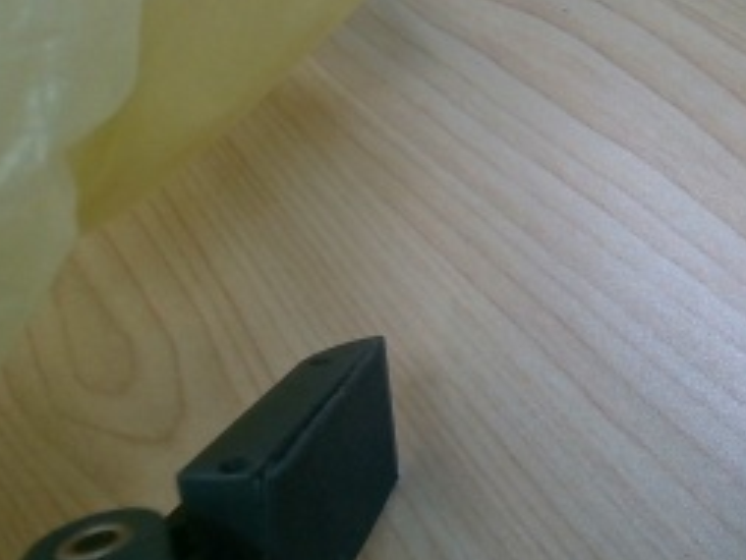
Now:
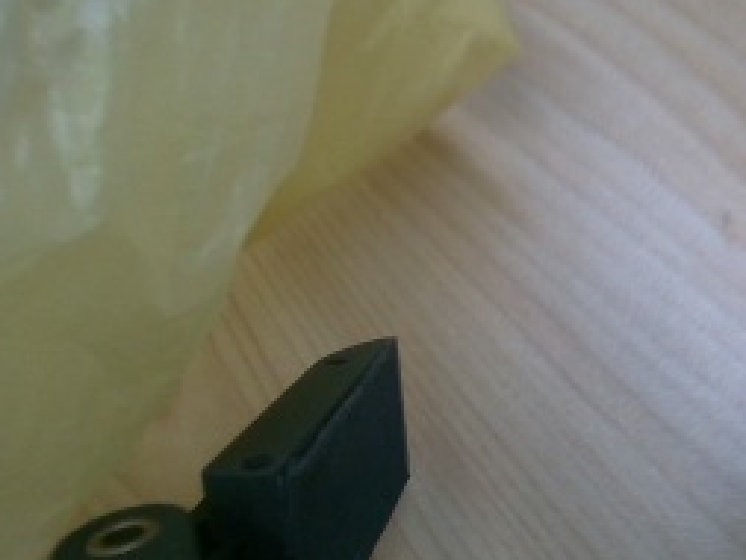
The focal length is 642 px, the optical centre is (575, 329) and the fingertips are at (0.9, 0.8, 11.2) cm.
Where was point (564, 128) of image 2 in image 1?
[581, 138]
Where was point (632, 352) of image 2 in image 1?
[654, 364]
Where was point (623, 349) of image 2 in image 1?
[644, 361]
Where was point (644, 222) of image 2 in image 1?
[666, 232]
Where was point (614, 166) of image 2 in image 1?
[634, 176]
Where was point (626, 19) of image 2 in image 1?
[642, 28]
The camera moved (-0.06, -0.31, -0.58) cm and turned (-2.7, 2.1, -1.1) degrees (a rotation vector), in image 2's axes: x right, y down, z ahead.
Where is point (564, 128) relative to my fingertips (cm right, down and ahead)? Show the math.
Same point in image 1: (581, 138)
Lens distortion: small
Corrected for the turn = (581, 138) rotated by (2.7, -2.1, 1.1) degrees = (561, 104)
Parallax in y = 104 − 128 = -24 px
Pixels from centre = 104 − 329 = -225 px
Depth = (focal length × move down − pixels from centre × move ahead) / parallax = (642 × (-0.31) − (-225) × (-0.58)) / (-24) = (-199.02 − 130.5) / (-24) = -329.52 / (-24) = 13.7 cm
Right of the camera = (x − centre x) × depth / focal length = (564 − 575) × 13.7 / 642 = -0.2 cm
Down from the camera = (y − centre y) × depth / focal length = (128 − 329) × 13.7 / 642 = -4.3 cm
From the fingertips = (right, down, depth) − fingertips = (-0.2, -4.3, 13.7) − (0.9, 0.8, 11.2) = (-1.1, -5.1, 2.5) cm
Between the fingers? no
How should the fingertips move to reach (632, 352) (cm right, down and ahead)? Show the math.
Same point in image 1: (654, 364)
Lens distortion: small
Corrected for the turn = (654, 364) rotated by (2.7, -2.1, 1.1) degrees = (630, 335)
Parallax in y = 335 − 352 = -17 px
Pixels from centre = 335 − 329 = 6 px
Depth = (focal length × move down − pixels from centre × move ahead) / parallax = (642 × (-0.31) − 6 × (-0.58)) / (-17) = (-199.02 − (-3.48)) / (-17) = -195.54 / (-17) = 11.5 cm
Right of the camera = (x − centre x) × depth / focal length = (632 − 575) × 11.5 / 642 = 1.0 cm
Down from the camera = (y − centre y) × depth / focal length = (352 − 329) × 11.5 / 642 = 0.4 cm
From the fingertips = (right, down, depth) − fingertips = (1.0, 0.4, 11.5) − (0.9, 0.8, 11.2) = (0.1, -0.4, 0.3) cm
Between the fingers? yes
